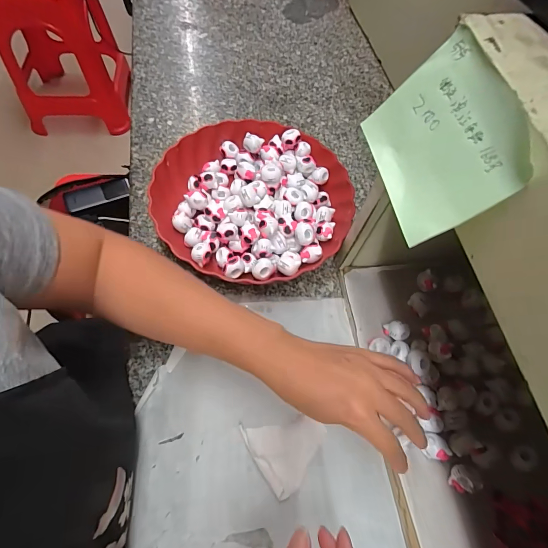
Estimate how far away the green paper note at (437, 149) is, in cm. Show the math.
Endpoints: (415, 71), (491, 208)
Real size ≈ 8.5 cm
Apparent size = √((491 - 415)² + (208 - 71)²) = 157 px
Focal length ≈ 340 px
Distance = focal length × real size / apparent size = 340 × 8.5 / 157 = 18.4 cm
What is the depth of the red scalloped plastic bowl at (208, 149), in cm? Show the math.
Endpoints: (148, 201), (354, 201)
Real size ≈ 26.1 cm
Apparent size = 354 - 148 = 206 px
Distance = focal length × real size / apparent size = 340 × 26.1 / 206 = 43.1 cm
